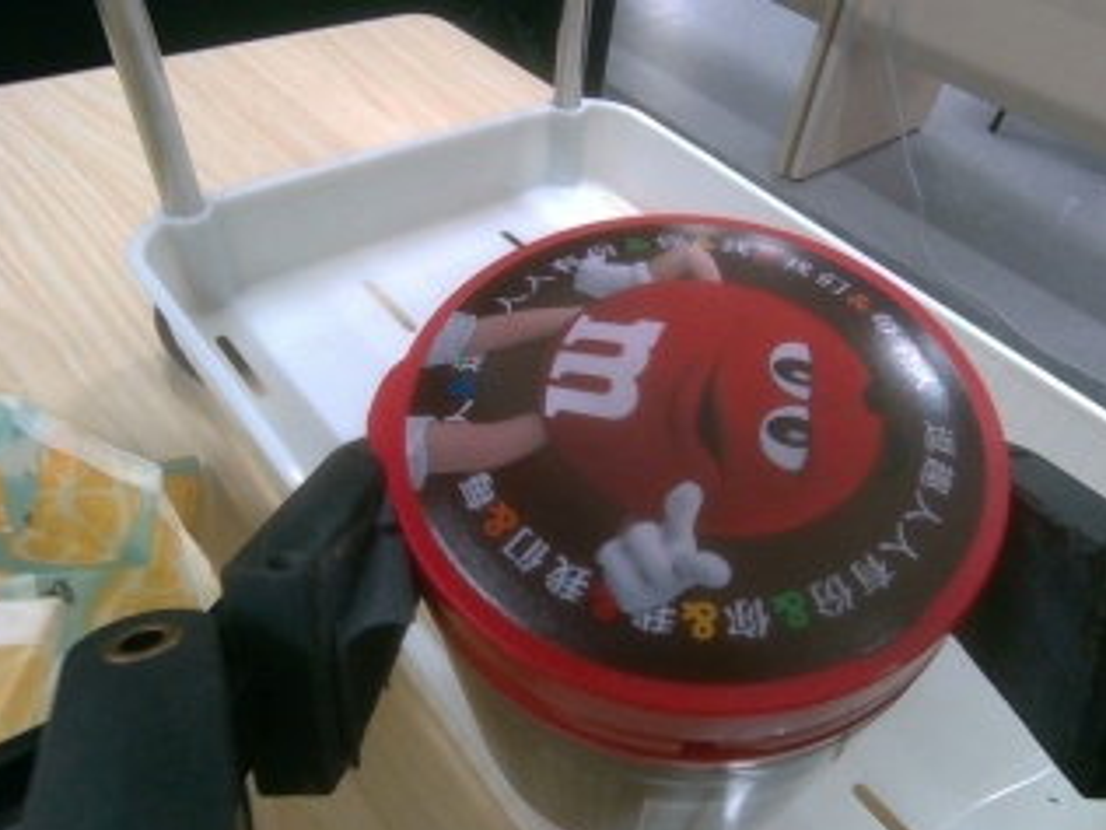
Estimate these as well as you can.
[request] Could you estimate how far the red round tin at [687, 436] is from the camera, in metres? A rough figure will do. Answer in JSON.
[reply] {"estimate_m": 0.08}
[request] What width must the gripper clear to close on the red round tin at [687, 436], in metres? A rough figure will do. Answer in JSON.
[reply] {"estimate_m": 0.06}
